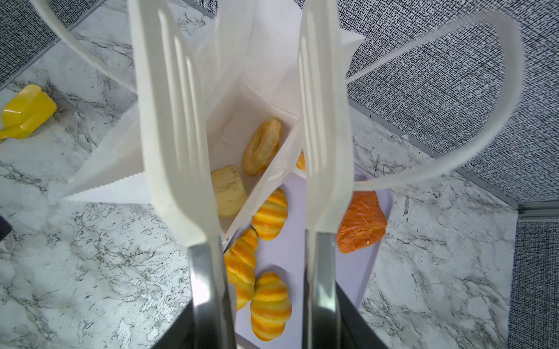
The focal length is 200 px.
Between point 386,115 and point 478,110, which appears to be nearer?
point 478,110

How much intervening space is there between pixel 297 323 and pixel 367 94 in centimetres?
49.5

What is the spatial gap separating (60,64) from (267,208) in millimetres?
492

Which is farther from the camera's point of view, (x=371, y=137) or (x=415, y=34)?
(x=371, y=137)

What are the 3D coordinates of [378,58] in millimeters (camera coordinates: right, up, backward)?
(228, 217, -413)

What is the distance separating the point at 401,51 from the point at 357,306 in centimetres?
46.6

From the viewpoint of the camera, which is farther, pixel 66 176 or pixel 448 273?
pixel 448 273

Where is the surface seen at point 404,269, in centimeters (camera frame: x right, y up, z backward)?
(28.0, -19.9, -40.9)

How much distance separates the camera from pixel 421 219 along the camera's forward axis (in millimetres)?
444

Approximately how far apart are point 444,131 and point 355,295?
0.413m

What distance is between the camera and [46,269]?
31.0cm

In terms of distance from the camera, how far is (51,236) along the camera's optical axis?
12.65 inches

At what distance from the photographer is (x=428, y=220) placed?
446mm

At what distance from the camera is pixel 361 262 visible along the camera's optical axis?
15.47 inches

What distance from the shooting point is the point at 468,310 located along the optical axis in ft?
1.344

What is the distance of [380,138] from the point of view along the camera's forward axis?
0.479m

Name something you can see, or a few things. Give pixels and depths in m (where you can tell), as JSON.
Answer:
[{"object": "pale rectangular puff", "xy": [228, 190]}, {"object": "oval bun", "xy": [261, 146]}, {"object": "darker orange-brown croissant", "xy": [361, 222], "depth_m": 0.371}]

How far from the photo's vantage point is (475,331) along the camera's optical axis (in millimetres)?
402
